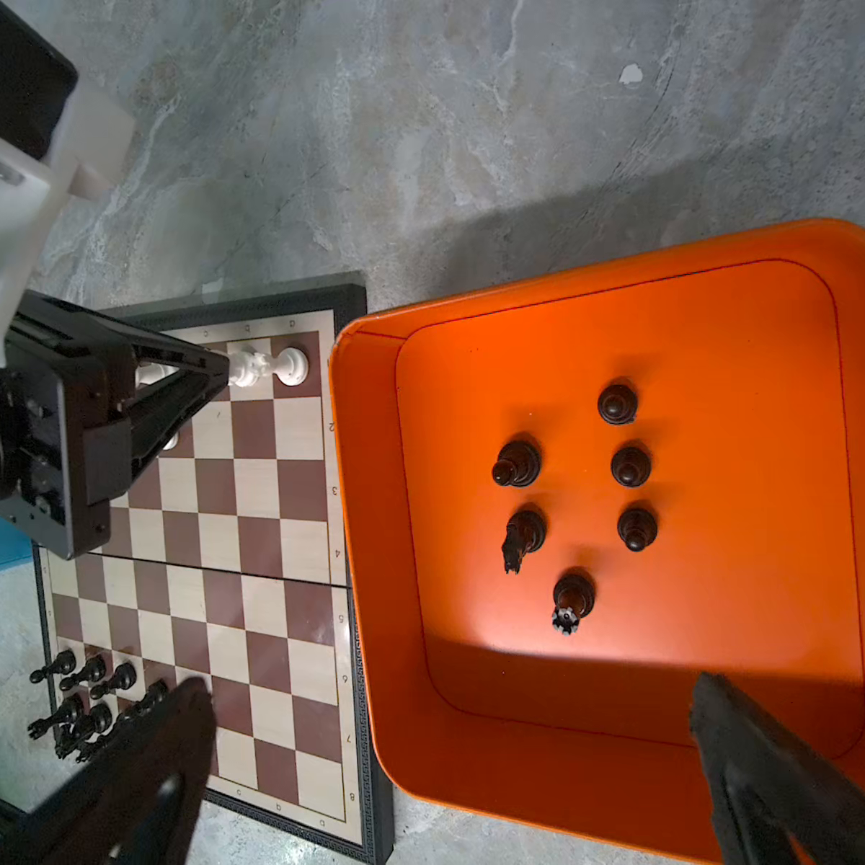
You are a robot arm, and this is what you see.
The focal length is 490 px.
To touch the orange tray at pixel (529, 725), the robot must shift its gripper 3.9 cm right, 13.6 cm down and 8.5 cm forward.
From the hand's current position, the square chessboard at pixel (212, 592) is to the left.
Moving straight along its axis, the tool tip reaches the level of the square chessboard at pixel (212, 592) after 15.7 cm.
